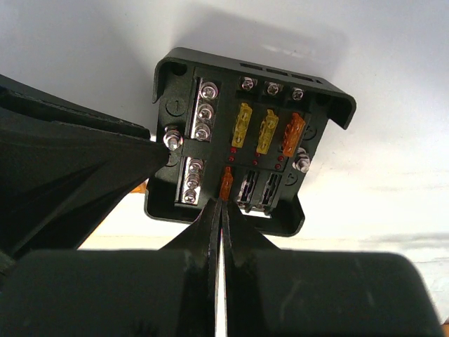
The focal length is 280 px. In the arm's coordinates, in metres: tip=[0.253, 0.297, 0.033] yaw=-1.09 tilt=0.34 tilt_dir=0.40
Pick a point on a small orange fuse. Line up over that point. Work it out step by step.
Small orange fuse: pixel (226, 180)
Where the gripper would land: (216, 175)
Gap right in the picture: about 0.007 m
Gap up in the picture: about 0.015 m
Picture right, in the arm's axes = (cos(yaw), sin(yaw)) = (cos(-1.09), sin(-1.09)) = (0.462, -0.887)
Picture up, in the arm's axes = (-sin(yaw), cos(yaw)) = (0.887, 0.462)
Move = gap right * picture right + gap up * picture up = 0.007 * (0.462, -0.887) + 0.015 * (0.887, 0.462) = (0.017, 0.001) m
Goal = tip + move = (0.253, 0.297) + (0.017, 0.001) = (0.270, 0.298) m
Distance to move = sqrt(0.017^2 + 0.001^2) = 0.017 m
Lined up before moving (within 0.02 m)? 0.017 < 0.02, so yes
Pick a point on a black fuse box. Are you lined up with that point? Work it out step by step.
Black fuse box: pixel (242, 124)
Where the gripper would land: (216, 175)
Gap right in the picture: about 0.014 m
Gap up in the picture: about 0.044 m
Picture right, in the arm's axes = (cos(yaw), sin(yaw)) = (cos(-1.09), sin(-1.09)) = (0.462, -0.887)
Picture up, in the arm's axes = (-sin(yaw), cos(yaw)) = (0.887, 0.462)
Move = gap right * picture right + gap up * picture up = 0.014 * (0.462, -0.887) + 0.044 * (0.887, 0.462) = (0.045, 0.008) m
Goal = tip + move = (0.253, 0.297) + (0.045, 0.008) = (0.298, 0.305) m
Distance to move = sqrt(0.045^2 + 0.008^2) = 0.046 m
Lined up (within 0.02 m)? 0.046 >= 0.02, so no
